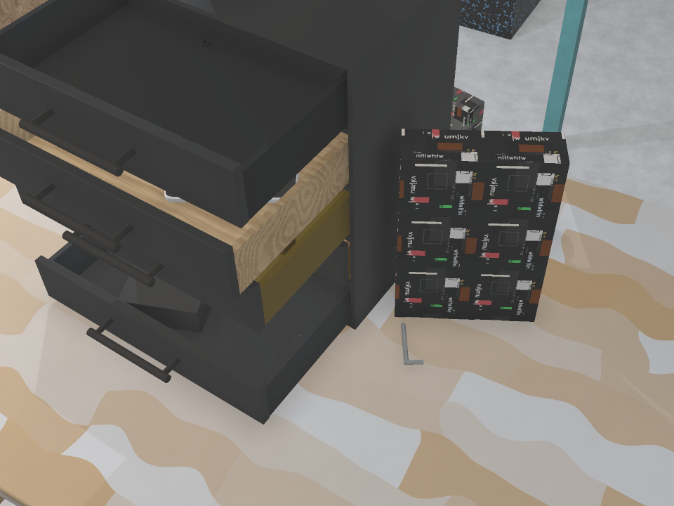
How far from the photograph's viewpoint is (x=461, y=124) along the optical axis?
4.202ft

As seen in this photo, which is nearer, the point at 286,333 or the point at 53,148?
the point at 53,148

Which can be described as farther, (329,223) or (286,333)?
(286,333)

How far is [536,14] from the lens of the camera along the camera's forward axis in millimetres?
3389

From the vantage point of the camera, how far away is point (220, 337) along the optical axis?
118.8 cm

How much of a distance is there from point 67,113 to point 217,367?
0.35 meters

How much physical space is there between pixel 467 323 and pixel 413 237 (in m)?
0.18

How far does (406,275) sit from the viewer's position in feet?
3.78

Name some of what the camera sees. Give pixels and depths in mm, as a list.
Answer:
- box (476, 221): 1073 mm

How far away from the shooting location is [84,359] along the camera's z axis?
3.871 ft

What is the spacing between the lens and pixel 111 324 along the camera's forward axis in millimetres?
1177

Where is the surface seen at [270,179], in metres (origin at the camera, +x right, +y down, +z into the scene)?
(-0.065, -0.072, 0.869)

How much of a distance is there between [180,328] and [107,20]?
0.41 metres

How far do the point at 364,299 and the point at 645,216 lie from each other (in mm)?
467

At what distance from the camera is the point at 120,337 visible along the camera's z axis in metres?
1.19

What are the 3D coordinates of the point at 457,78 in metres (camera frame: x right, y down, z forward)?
(0.422, -0.612, 3.125)

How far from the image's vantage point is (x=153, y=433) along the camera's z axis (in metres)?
1.10

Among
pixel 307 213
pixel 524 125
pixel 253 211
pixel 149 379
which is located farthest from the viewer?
pixel 524 125
